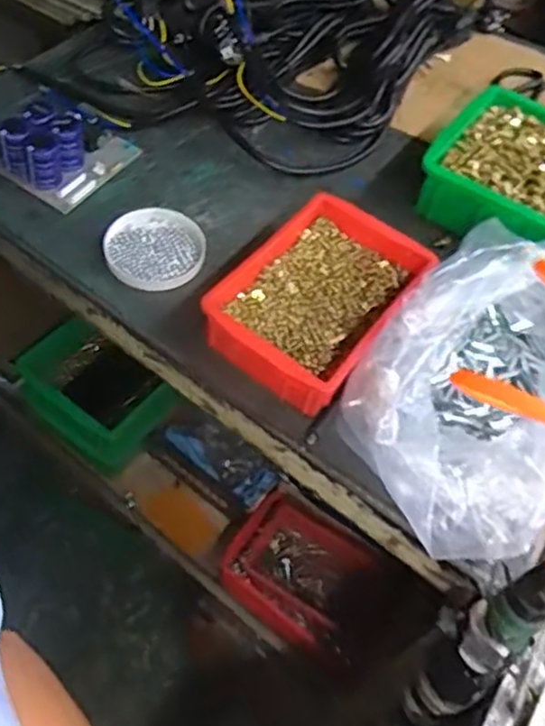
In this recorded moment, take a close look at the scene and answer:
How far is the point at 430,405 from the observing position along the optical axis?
0.609m

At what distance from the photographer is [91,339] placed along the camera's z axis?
982 millimetres

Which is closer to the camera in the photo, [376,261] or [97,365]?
[376,261]

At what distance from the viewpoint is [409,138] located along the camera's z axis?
2.762 ft

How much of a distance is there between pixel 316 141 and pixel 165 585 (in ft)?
2.764

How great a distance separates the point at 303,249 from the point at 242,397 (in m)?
0.167

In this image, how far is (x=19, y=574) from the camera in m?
1.245

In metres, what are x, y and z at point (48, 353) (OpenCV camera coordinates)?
(-0.324, -0.014, 0.940)

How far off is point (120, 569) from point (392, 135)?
0.899 meters

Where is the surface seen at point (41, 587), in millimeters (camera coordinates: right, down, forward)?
(-425, 407, 1242)

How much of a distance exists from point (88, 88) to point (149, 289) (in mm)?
319

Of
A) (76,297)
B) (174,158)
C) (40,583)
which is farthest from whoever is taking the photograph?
(40,583)

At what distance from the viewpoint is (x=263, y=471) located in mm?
944

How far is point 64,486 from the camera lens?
4.194 feet

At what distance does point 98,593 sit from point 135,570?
0.076 m

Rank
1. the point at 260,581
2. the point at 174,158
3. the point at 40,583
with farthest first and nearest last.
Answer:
the point at 40,583
the point at 260,581
the point at 174,158

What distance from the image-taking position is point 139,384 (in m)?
0.968

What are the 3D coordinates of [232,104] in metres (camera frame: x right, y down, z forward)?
(-0.050, -0.323, 0.805)

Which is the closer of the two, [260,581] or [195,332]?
[195,332]

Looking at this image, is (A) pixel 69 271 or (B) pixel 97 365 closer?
(A) pixel 69 271

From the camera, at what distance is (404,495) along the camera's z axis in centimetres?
54.0

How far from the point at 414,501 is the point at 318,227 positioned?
285 millimetres

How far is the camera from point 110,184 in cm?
71.5
